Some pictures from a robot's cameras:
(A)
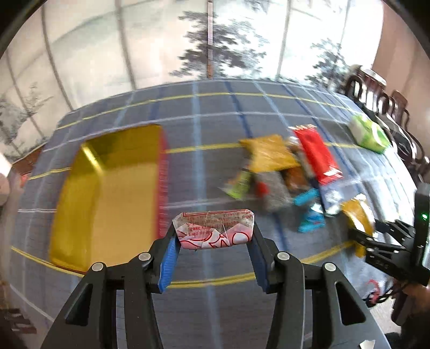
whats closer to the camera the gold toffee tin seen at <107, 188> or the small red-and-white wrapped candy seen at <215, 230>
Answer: The small red-and-white wrapped candy.
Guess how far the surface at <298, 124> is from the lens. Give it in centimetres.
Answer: 34.6cm.
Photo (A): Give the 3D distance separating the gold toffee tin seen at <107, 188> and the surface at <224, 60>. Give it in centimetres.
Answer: 93.4cm.
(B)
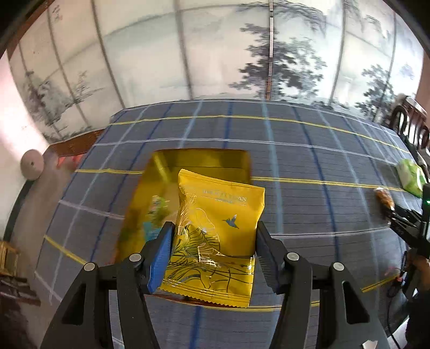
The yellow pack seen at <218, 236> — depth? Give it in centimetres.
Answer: 10.1cm.
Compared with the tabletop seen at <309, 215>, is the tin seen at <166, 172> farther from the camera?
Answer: Yes.
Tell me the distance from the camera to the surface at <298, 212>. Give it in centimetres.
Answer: 24.5cm.
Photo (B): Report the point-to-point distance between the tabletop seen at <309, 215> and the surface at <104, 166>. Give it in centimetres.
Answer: 46.2cm.
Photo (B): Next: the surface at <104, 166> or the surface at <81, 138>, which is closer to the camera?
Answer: The surface at <104, 166>.
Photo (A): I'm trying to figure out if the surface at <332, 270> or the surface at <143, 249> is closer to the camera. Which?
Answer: The surface at <332, 270>.
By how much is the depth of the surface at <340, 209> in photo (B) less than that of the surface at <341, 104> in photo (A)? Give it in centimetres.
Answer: 22.6cm.
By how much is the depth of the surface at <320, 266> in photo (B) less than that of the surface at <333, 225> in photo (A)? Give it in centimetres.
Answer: 13.9cm.
